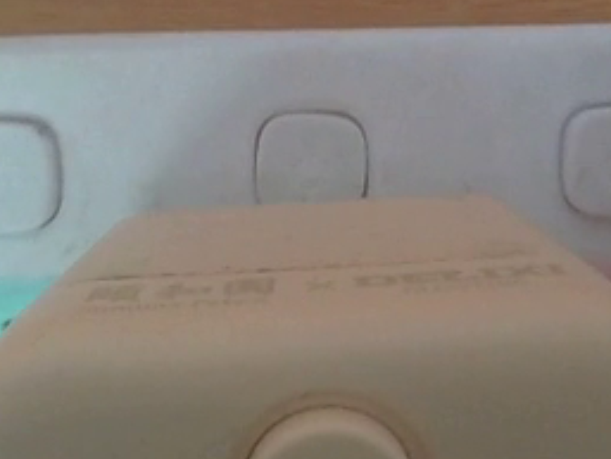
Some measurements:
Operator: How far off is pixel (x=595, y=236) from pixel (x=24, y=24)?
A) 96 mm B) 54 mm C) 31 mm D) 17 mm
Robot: A
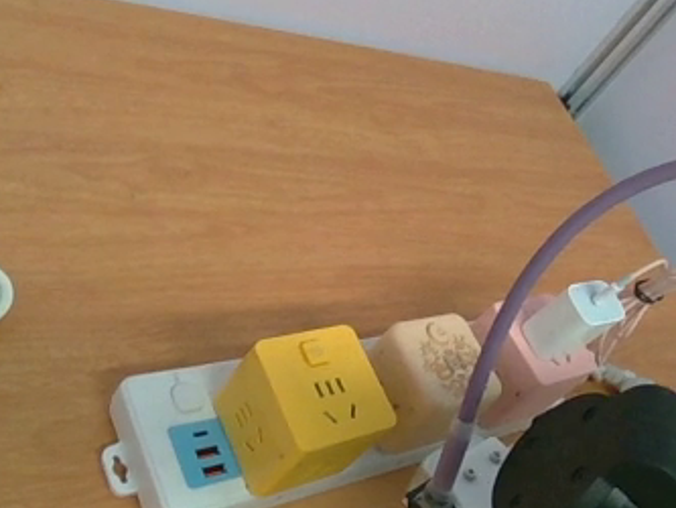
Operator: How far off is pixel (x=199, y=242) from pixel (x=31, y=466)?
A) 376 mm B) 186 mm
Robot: B
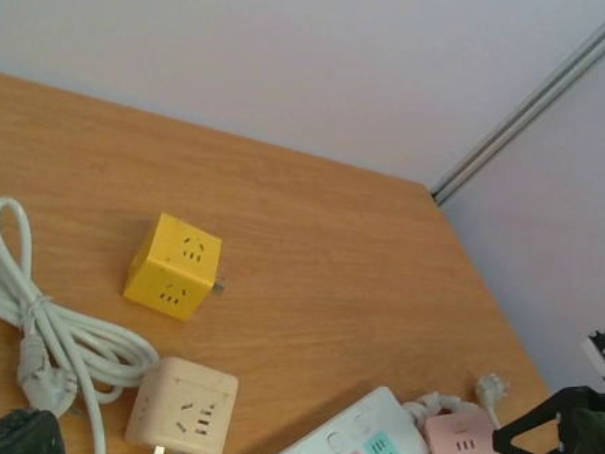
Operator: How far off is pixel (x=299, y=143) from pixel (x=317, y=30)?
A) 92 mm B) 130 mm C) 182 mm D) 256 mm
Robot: C
